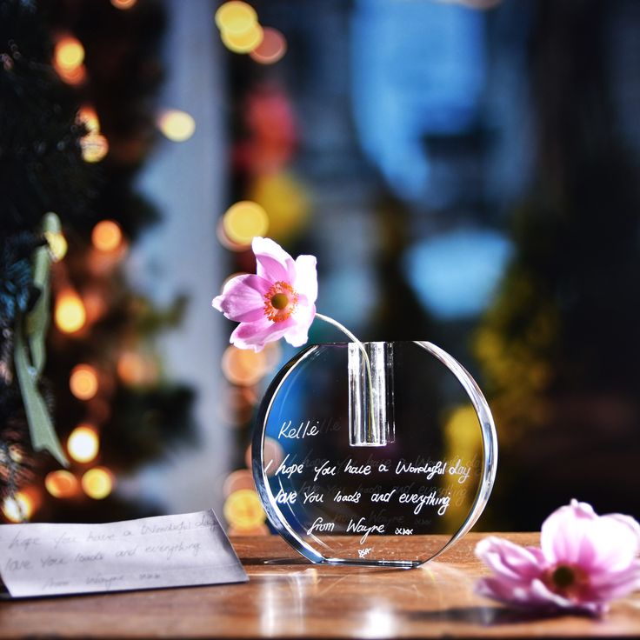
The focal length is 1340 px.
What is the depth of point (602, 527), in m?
0.590
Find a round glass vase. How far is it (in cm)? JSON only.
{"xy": [374, 452], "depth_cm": 68.9}
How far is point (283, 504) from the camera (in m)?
0.703
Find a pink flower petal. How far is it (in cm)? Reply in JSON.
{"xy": [509, 559], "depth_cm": 58.9}
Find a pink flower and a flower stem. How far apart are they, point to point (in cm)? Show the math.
Pink flower: at (271, 298), depth ≈ 68.0 cm
Flower stem: at (365, 363), depth ≈ 69.2 cm
Offset in the image plane ≈ 5.9 cm
Depth offset = 69.2 - 68.0 = 1.2 cm
Distance = √(offset in the image plane² + depth offset²) = √(5.9² + 1.2²) = 6.0 cm
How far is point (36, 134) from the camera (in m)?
0.889
